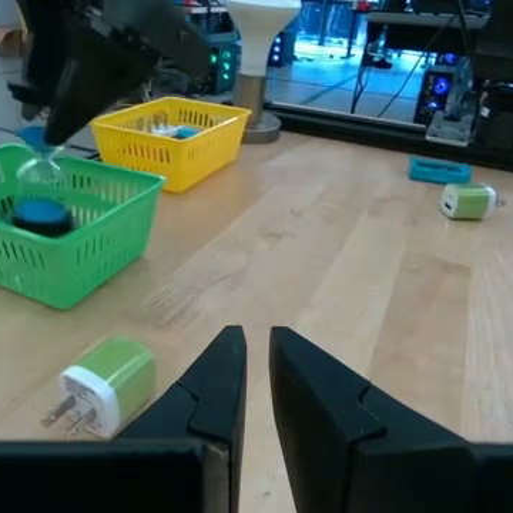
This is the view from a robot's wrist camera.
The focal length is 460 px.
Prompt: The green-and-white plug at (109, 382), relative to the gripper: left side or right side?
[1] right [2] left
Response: 2

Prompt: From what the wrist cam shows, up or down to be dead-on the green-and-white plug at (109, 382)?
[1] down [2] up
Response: 1

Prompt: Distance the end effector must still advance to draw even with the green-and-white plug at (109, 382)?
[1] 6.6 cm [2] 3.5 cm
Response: 1

